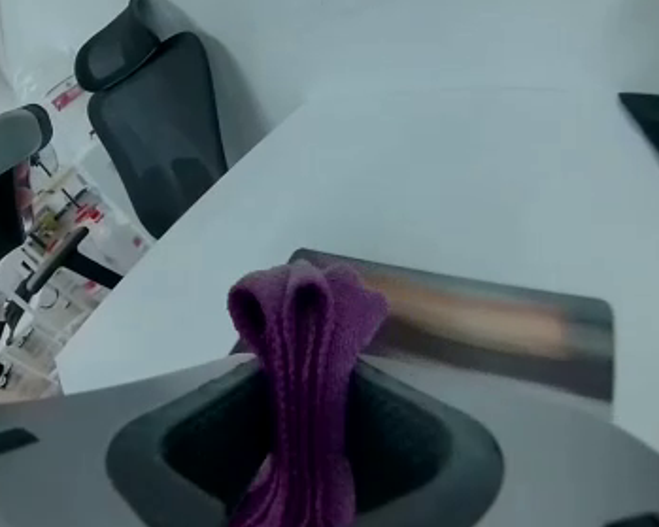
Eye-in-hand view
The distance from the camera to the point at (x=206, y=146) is 0.616m.
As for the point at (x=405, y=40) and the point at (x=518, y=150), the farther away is the point at (x=405, y=40).
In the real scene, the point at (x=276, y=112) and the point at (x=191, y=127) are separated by 0.220m, point to point.
